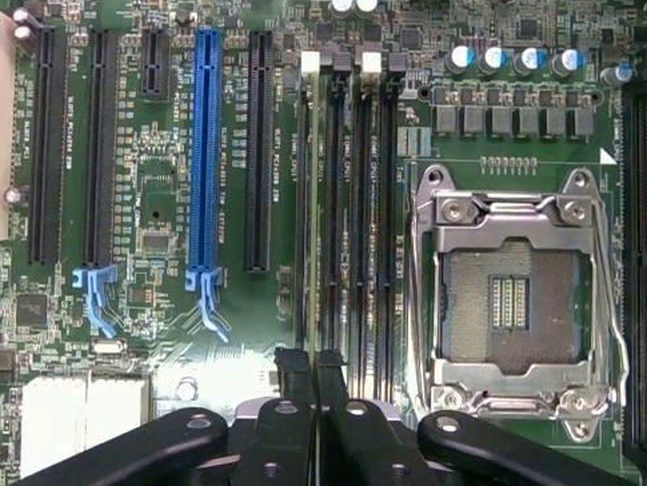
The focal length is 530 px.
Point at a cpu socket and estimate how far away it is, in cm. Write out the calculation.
Pixel: (523, 326)
Edges: (516, 415), (521, 192)
Size in the image = √((521 − 516)² + (415 − 192)²) = 223 px
Real size ≈ 8.3 cm
Depth = focal length × real size ÷ size in the image = 530 × 8.3 ÷ 223 = 19.7 cm
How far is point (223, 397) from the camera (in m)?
0.20
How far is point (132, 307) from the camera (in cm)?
20.2
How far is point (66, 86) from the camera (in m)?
0.21
